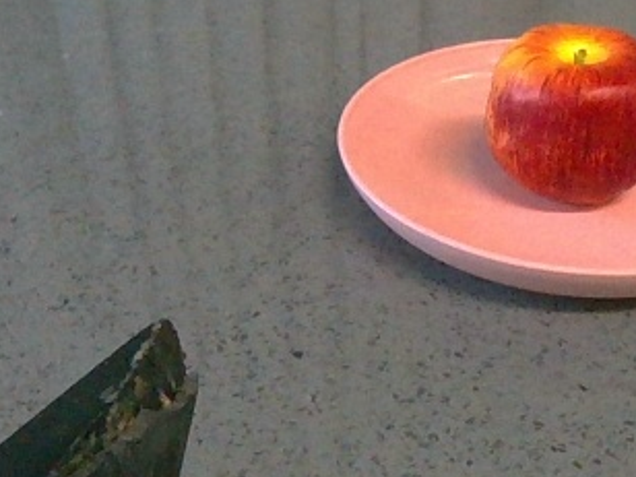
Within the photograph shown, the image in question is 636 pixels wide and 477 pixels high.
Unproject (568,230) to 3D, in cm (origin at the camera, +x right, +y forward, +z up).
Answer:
(9.8, 31.4, 0.3)

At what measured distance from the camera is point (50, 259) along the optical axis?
33.0cm

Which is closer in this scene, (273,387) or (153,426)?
(153,426)

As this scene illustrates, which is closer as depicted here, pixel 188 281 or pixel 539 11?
pixel 188 281

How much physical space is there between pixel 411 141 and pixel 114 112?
0.160 metres

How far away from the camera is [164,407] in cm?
9.5

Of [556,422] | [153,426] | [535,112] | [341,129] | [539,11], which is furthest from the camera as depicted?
[539,11]

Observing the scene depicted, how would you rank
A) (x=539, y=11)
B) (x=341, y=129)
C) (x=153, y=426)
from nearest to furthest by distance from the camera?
(x=153, y=426)
(x=341, y=129)
(x=539, y=11)

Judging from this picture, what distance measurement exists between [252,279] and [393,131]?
102 millimetres

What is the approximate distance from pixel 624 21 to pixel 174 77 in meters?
0.290

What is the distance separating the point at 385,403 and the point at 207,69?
277 mm

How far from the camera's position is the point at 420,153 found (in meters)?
0.363

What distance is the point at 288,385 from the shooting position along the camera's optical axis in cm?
26.5

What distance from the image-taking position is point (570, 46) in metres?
0.303

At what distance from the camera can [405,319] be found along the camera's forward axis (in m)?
0.285

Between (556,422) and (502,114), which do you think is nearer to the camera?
(556,422)

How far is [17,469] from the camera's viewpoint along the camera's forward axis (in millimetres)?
79

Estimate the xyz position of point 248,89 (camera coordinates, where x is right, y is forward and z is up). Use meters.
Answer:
(-0.036, 0.447, 0.080)

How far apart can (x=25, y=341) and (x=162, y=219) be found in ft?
0.252

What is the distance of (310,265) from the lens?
0.315m

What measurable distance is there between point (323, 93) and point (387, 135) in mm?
86

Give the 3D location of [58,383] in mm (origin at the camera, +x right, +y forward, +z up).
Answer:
(-79, 274, -44)

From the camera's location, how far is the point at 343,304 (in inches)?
11.57
